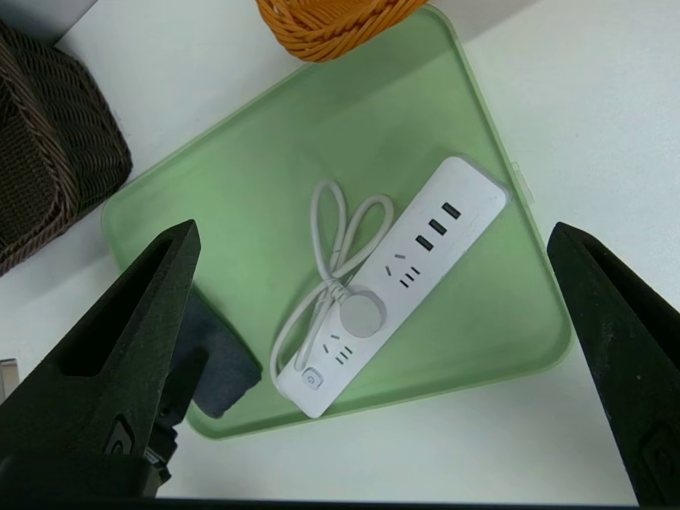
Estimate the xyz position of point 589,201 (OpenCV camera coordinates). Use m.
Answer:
(0.159, -0.034, 0.295)

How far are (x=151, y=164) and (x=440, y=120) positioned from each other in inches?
10.92

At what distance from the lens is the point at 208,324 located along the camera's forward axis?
41.3 centimetres

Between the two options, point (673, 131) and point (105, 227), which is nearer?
point (673, 131)

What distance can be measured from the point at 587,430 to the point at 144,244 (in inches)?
16.45

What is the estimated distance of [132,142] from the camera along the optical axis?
1.455 feet

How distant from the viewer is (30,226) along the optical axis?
519mm

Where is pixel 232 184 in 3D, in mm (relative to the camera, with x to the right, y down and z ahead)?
(-94, -62, 402)

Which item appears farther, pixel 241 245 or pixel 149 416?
pixel 241 245

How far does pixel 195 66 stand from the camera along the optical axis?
398 millimetres

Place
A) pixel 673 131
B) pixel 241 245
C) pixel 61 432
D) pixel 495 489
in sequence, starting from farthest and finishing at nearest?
pixel 241 245
pixel 495 489
pixel 673 131
pixel 61 432

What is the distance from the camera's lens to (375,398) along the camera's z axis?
38.6 centimetres

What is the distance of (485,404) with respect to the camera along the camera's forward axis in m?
0.348

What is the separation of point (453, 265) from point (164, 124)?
0.963ft

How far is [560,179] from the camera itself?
299mm

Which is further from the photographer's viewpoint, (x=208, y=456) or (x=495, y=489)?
(x=208, y=456)

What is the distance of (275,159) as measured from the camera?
38.0 cm

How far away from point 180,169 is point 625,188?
0.354 meters

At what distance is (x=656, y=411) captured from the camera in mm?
75

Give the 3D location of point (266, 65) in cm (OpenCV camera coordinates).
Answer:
(-5.9, -15.3, 36.9)

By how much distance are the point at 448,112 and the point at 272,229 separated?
0.562ft

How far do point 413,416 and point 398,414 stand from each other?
0.013 metres

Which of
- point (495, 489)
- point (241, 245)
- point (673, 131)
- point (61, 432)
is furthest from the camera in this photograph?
point (241, 245)
